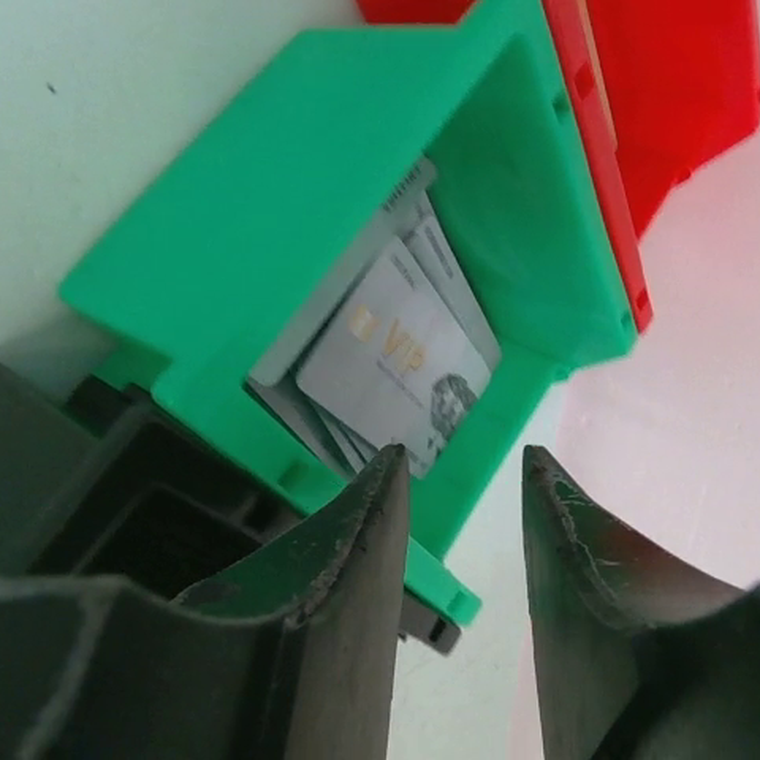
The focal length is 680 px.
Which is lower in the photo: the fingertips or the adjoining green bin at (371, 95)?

the fingertips

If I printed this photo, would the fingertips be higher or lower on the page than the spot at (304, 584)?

higher

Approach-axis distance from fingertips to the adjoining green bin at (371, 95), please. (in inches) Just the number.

2.5

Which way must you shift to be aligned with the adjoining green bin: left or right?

left

